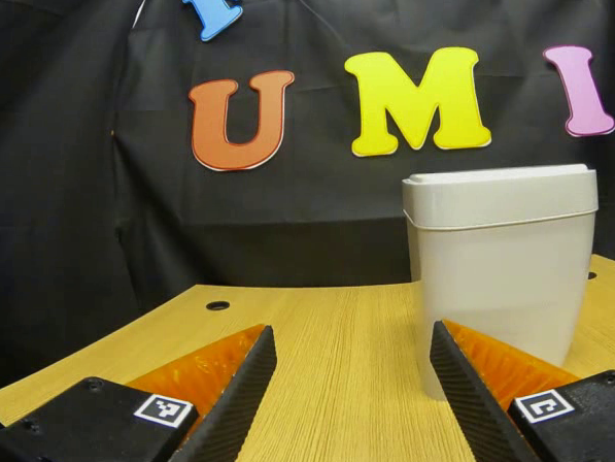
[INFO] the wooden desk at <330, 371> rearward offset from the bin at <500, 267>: 159 millimetres
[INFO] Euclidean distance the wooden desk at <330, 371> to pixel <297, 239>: 422 millimetres
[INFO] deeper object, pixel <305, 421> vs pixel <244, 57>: pixel <244, 57>
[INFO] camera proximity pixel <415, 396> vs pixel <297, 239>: pixel <415, 396>
